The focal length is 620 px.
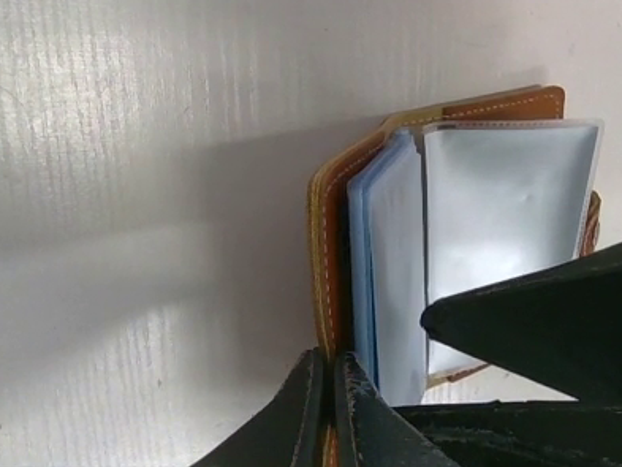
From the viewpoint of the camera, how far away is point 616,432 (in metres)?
0.099

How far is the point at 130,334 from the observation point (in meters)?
0.164

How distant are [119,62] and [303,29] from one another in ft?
0.168

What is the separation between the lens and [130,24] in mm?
149

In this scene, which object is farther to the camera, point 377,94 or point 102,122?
point 377,94

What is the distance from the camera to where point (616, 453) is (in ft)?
0.316

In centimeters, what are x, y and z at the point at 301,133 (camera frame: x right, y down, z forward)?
(-0.3, -2.8, 18.0)

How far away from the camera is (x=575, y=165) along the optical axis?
0.198 m

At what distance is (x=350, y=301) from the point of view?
145mm

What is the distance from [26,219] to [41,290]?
0.017 metres

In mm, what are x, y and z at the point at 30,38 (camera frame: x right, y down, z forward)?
(-60, -41, 139)

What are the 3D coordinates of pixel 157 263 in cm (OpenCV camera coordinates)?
(-4.0, 0.8, 16.4)

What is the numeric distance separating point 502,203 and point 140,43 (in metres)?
0.123

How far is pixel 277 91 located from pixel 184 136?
3.0 cm

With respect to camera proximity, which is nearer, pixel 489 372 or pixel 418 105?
pixel 418 105

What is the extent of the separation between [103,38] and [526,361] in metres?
0.134

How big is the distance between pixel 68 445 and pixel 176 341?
3.9 centimetres

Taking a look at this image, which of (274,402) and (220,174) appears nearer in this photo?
(274,402)

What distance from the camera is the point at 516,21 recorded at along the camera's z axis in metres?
0.217

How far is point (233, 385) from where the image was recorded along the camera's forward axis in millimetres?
185

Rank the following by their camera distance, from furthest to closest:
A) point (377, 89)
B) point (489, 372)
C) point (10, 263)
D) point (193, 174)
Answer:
point (489, 372) → point (377, 89) → point (193, 174) → point (10, 263)

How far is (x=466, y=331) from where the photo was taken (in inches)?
6.78

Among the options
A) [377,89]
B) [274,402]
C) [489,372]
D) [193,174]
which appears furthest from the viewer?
[489,372]
